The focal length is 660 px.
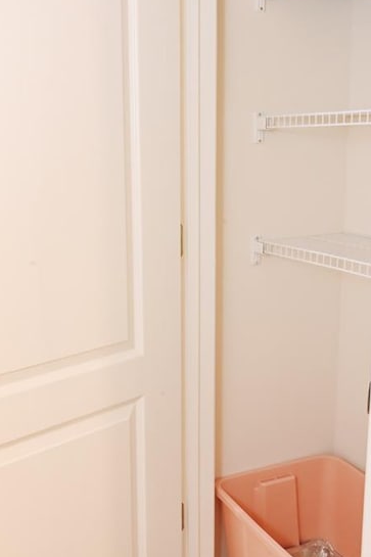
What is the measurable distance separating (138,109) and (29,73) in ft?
0.90

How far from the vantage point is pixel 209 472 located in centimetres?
184

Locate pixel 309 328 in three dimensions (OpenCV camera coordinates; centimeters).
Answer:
(37, 15, 200)

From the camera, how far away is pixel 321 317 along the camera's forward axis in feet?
6.60

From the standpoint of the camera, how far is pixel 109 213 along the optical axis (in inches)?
57.9

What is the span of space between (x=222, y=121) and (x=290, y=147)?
0.76ft

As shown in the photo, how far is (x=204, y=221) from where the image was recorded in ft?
5.53

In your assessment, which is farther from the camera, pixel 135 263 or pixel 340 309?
pixel 340 309

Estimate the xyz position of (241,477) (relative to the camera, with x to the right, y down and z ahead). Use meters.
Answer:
(0.16, 0.58, 1.95)

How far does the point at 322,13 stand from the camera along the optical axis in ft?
5.97

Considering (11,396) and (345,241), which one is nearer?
(11,396)

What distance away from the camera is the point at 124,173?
4.87ft

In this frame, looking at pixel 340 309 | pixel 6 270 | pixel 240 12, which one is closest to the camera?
pixel 6 270

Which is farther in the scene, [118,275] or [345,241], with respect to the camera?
[345,241]

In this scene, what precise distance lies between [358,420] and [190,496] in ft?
1.86

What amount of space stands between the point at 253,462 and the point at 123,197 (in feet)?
3.13

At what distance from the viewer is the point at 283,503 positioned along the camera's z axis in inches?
79.2

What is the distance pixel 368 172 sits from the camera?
1871mm

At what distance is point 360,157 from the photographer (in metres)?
1.89

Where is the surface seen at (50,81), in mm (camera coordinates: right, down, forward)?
(-270, -395, 1324)

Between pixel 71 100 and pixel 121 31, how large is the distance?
20cm

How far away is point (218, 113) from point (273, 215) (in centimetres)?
33

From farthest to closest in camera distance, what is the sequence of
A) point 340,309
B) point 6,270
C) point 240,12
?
point 340,309
point 240,12
point 6,270
